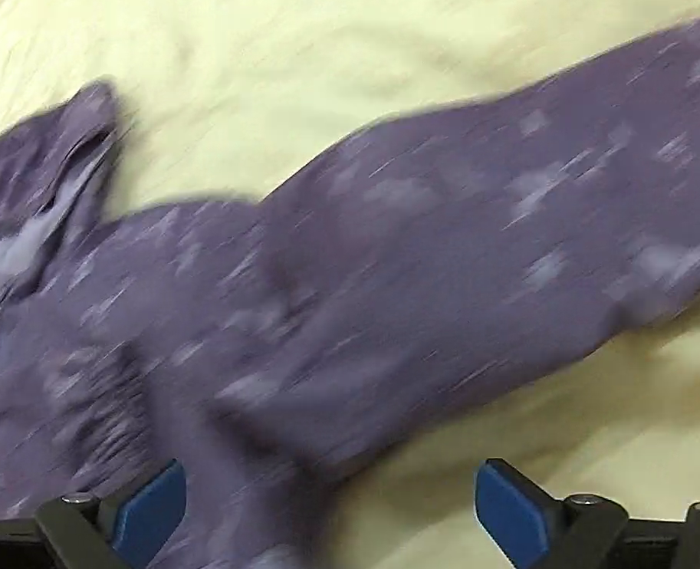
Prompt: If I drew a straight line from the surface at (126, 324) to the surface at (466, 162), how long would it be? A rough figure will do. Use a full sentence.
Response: distance from the surface at (126, 324) to the surface at (466, 162) is roughly 19 centimeters

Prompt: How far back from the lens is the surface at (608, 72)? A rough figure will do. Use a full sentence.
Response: In this image, the depth of the surface at (608, 72) is roughly 25 centimeters.

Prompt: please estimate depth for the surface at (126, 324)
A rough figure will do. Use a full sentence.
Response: The z-distance from the camera to the surface at (126, 324) is 29 centimeters.

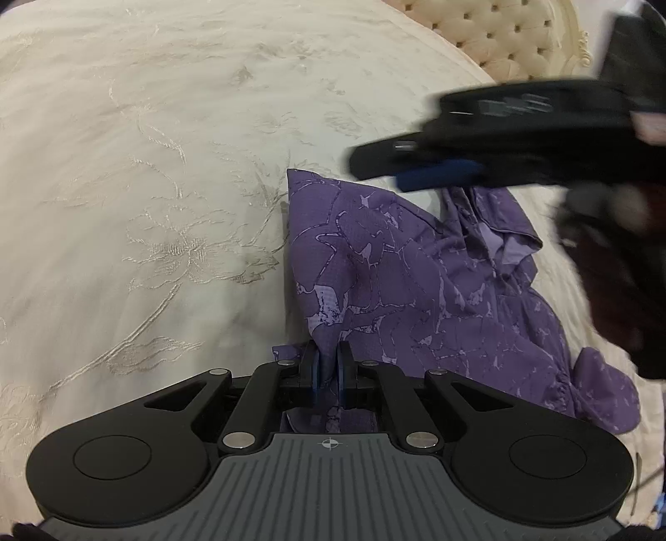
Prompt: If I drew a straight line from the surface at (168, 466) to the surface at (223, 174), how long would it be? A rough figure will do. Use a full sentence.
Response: distance from the surface at (168, 466) to the surface at (223, 174) is roughly 19 centimeters

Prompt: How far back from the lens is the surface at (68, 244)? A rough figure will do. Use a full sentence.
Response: In this image, the depth of the surface at (68, 244) is roughly 13 centimeters.

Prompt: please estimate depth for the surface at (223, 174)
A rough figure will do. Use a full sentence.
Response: The z-distance from the camera to the surface at (223, 174) is 20 centimeters.

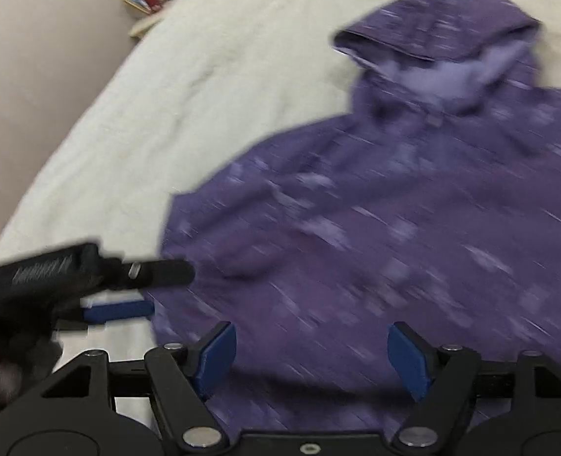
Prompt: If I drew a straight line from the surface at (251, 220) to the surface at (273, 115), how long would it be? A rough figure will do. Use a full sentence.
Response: distance from the surface at (251, 220) to the surface at (273, 115) is roughly 16 centimeters

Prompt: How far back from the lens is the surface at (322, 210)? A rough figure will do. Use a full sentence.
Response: In this image, the depth of the surface at (322, 210) is roughly 30 centimeters.

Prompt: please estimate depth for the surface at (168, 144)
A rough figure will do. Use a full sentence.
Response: The z-distance from the camera to the surface at (168, 144) is 49 centimeters.

